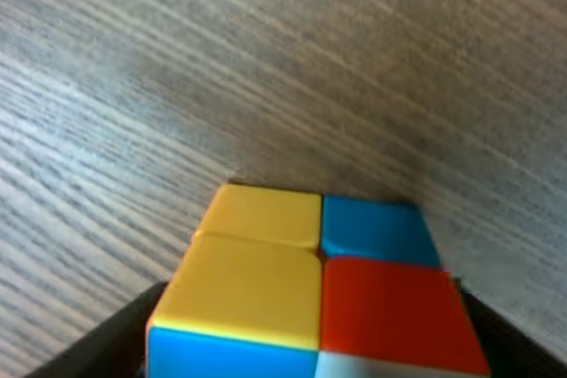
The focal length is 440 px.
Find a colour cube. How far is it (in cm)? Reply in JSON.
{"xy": [308, 304], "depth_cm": 7.0}
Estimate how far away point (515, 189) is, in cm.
10.4
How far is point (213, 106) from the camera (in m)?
0.10
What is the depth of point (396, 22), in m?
0.09
